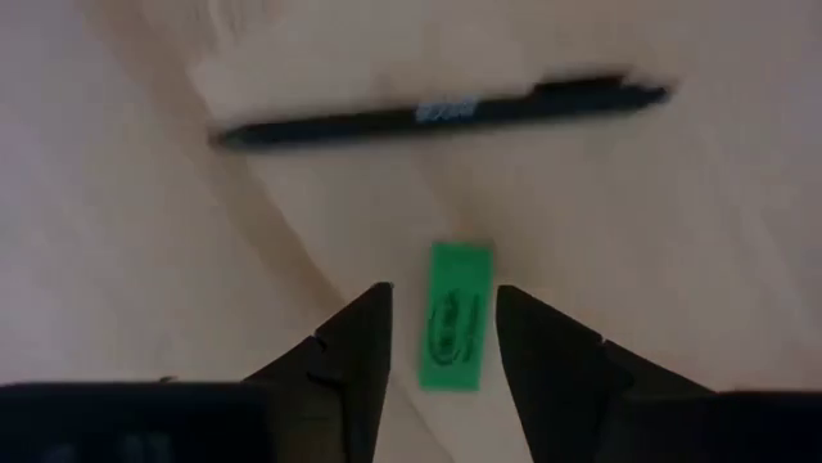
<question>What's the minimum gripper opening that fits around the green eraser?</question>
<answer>About 0.8 inches.</answer>
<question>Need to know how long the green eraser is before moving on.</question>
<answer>About 2.0 inches.</answer>
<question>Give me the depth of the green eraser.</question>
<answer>About 5.5 inches.</answer>
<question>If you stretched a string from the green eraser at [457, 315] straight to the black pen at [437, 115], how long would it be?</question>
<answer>About 2.6 inches.</answer>
